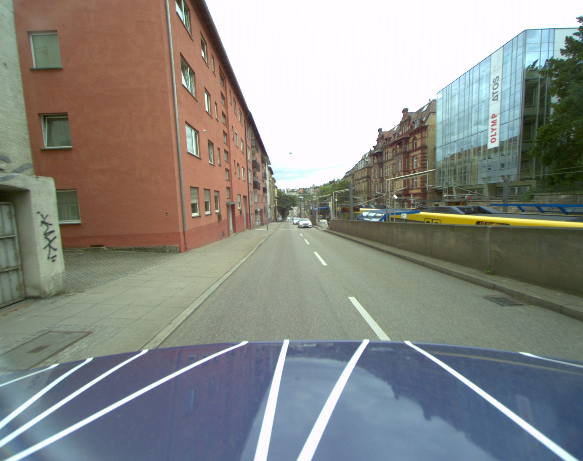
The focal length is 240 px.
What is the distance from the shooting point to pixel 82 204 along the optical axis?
9.01 meters

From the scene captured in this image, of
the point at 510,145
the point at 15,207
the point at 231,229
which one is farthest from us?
the point at 510,145

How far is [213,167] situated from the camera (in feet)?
45.5

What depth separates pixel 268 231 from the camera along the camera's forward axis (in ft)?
88.4

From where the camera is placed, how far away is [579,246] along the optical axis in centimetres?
364

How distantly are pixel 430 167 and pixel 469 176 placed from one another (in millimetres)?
7310

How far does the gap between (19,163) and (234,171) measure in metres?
16.3

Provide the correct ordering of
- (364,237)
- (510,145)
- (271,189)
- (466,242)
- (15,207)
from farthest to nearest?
(271,189), (510,145), (364,237), (466,242), (15,207)

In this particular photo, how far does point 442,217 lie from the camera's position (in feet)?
38.6

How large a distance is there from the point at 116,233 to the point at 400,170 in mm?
49969

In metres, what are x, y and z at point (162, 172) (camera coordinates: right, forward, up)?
(-5.02, 8.95, 2.24)

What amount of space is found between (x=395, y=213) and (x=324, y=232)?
10.6 metres

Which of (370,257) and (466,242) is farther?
(370,257)

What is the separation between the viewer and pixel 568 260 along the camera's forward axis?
151 inches

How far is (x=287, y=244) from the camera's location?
1448cm

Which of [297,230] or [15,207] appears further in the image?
[297,230]

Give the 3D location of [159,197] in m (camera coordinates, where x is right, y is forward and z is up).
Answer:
(-5.17, 9.05, 1.29)

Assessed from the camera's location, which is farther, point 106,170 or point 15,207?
point 106,170

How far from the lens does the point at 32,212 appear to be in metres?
3.88

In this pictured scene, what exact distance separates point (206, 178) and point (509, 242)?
12.4m

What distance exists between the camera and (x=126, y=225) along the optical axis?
916cm

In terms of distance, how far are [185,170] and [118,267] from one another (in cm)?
468

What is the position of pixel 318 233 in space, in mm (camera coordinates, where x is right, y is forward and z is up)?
(2597, 23178, -255)
